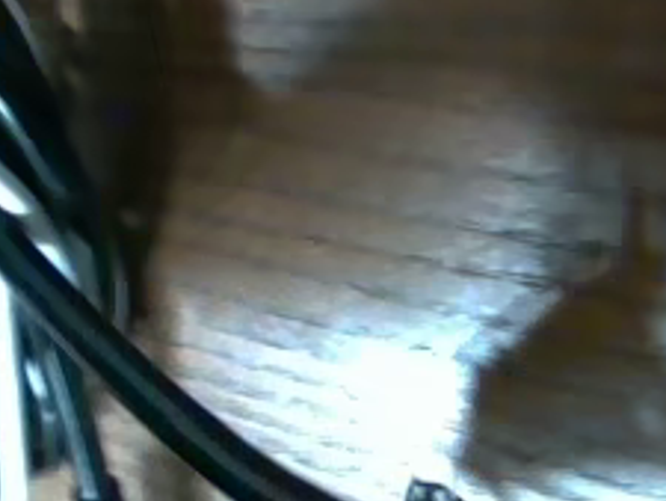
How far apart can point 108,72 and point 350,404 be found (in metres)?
0.046

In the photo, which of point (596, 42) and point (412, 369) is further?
point (412, 369)

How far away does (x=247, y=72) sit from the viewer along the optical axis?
0.097 metres

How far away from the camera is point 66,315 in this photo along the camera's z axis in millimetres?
94

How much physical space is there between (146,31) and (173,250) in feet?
0.084

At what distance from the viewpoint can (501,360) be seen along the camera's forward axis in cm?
10.0

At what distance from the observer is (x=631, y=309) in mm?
92

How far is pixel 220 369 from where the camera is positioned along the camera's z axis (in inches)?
4.54

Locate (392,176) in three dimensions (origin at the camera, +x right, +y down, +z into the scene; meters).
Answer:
(0.005, -0.007, 0.096)

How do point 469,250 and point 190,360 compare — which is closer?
point 469,250

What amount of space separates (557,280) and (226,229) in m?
0.035

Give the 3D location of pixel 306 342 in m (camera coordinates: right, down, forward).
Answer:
(-0.003, 0.010, 0.109)

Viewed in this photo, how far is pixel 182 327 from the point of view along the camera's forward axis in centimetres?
11.5

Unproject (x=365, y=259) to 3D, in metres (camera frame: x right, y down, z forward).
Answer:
(0.003, 0.001, 0.101)

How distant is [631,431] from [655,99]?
3.2 centimetres

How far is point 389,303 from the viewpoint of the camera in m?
0.102

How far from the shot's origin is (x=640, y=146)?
0.086m

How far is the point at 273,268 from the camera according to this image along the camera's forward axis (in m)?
0.106

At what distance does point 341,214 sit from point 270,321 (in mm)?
17
